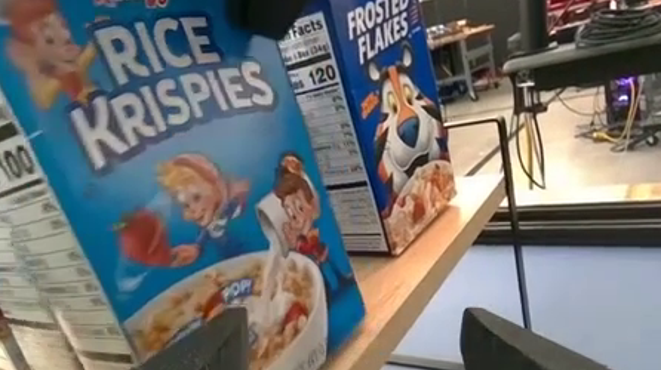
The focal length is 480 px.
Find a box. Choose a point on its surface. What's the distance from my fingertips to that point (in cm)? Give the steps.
Where the fingertips would meet: at (356, 328), depth ≈ 11.0 cm
Box: at (116, 101), depth ≈ 9.6 cm
Ahead = object depth - fingertip depth = 9.6 - 11.0 = -1.4 cm
Right of the fingertips ≈ -4.9 cm
Down from the fingertips ≈ -4.8 cm
Straight-line distance = √(ahead² + right² + down²) = √((-1.4)² + (-4.9)² + (-4.8)²) = 7.0 cm
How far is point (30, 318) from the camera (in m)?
0.126
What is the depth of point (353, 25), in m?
0.180
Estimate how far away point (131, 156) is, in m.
0.097
